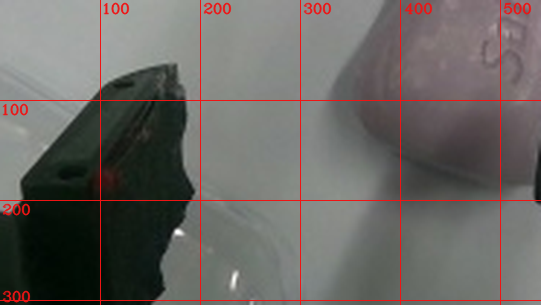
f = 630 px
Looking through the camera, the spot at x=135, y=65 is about 0.18 m away.
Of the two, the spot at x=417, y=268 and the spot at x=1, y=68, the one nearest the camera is the spot at x=417, y=268.
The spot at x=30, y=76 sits 0.19 m from the camera.
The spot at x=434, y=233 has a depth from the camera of 0.15 m.
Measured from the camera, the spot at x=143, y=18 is 0.18 m away.
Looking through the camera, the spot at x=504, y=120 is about 0.13 m away.
